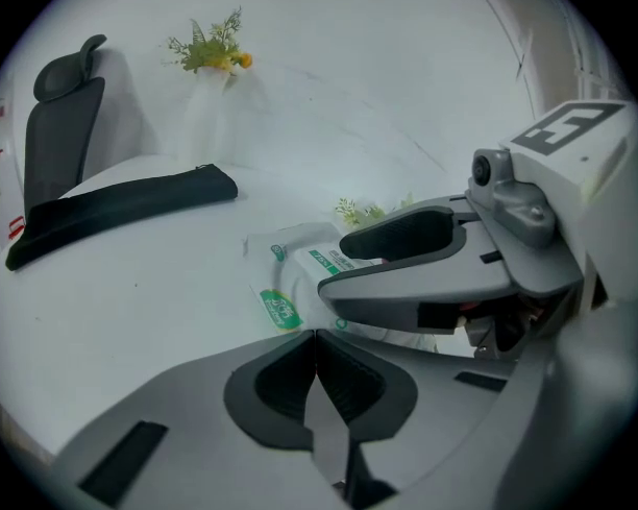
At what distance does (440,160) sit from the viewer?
0.549 meters

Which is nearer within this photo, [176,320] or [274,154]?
[176,320]

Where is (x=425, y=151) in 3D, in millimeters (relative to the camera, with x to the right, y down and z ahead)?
(445, -429, 511)

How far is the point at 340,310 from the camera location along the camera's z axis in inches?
3.34

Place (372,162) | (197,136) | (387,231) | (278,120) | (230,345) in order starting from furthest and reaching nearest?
(372,162)
(278,120)
(197,136)
(387,231)
(230,345)

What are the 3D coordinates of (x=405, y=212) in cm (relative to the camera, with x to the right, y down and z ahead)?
(7.4, -3.7, 12.4)

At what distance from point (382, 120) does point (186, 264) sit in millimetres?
635

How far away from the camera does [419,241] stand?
0.389 feet

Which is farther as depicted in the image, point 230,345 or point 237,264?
point 237,264

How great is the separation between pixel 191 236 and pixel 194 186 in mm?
94

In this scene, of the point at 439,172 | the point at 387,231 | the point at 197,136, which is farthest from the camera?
the point at 439,172

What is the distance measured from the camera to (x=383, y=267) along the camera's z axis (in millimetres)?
78

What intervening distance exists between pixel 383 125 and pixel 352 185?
237 mm

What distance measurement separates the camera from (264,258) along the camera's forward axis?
12.5 centimetres

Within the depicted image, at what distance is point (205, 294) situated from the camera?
0.366ft

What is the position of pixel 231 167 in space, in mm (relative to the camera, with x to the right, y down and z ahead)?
(-246, -248, 377)

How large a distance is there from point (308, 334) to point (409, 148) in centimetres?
70.6

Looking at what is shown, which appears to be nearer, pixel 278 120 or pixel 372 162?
pixel 278 120

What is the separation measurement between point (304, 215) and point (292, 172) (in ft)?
0.872

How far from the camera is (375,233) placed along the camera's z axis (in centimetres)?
13.4

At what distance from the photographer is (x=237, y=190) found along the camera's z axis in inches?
9.37

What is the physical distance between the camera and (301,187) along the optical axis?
433mm

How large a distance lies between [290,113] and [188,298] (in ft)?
1.635
